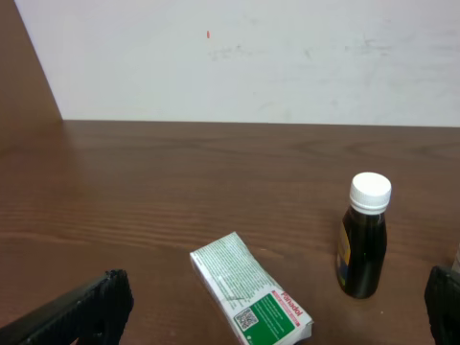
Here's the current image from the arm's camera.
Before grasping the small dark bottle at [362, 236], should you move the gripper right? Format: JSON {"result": true}
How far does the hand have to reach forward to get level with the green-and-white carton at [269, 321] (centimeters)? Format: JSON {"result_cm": 8.6}
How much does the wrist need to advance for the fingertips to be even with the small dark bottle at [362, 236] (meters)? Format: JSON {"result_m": 0.125}
